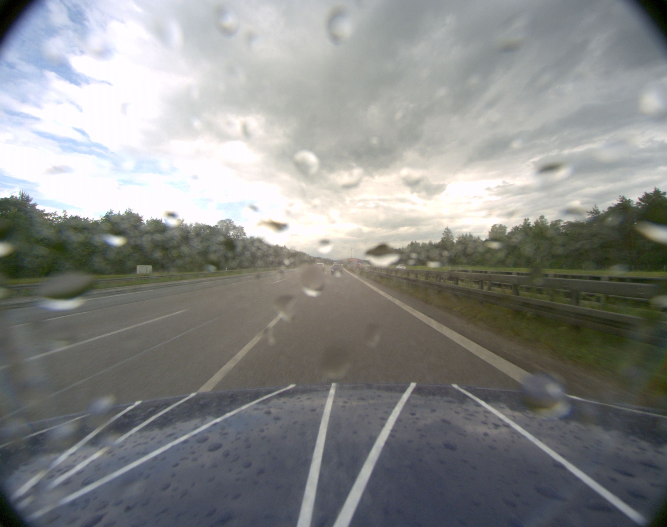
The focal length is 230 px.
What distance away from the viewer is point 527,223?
62631 millimetres

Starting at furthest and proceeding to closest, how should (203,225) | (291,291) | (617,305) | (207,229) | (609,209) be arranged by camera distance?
1. (203,225)
2. (207,229)
3. (609,209)
4. (291,291)
5. (617,305)

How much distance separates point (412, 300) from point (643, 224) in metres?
52.1

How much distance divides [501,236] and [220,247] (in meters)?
85.5

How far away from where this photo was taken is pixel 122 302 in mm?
11489

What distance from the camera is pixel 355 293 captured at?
1257 cm

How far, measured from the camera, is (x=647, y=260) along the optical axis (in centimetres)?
3748

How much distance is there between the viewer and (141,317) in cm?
799

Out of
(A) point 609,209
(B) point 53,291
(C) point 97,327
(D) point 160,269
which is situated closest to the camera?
(C) point 97,327

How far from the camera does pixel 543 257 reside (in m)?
70.0

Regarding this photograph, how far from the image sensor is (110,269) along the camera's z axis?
32393mm

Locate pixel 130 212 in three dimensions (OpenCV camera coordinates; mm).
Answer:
(-36976, -9646, 42441)

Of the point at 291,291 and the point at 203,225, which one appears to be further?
the point at 203,225

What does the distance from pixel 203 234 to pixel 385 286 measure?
66183 mm

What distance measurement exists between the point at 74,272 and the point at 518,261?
3454 inches

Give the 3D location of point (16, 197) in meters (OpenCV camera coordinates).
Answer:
(-44.22, -9.56, 32.52)

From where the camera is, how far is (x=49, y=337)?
5973 millimetres

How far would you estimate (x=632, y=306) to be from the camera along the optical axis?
311cm

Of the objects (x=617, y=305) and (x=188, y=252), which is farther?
(x=188, y=252)

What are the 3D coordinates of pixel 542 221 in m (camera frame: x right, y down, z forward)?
(53.57, -11.38, 60.35)

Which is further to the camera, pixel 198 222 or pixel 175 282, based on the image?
pixel 198 222

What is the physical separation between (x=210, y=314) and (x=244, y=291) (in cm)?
716

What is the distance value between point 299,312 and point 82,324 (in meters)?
6.64
